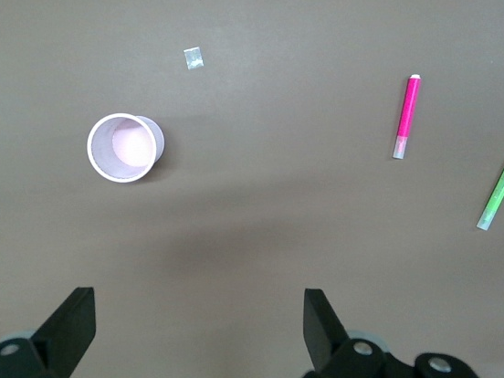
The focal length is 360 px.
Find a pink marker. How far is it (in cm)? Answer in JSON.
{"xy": [414, 83], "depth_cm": 52.6}
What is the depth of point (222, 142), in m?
0.544
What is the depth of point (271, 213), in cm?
56.5
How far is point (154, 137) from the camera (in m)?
0.463
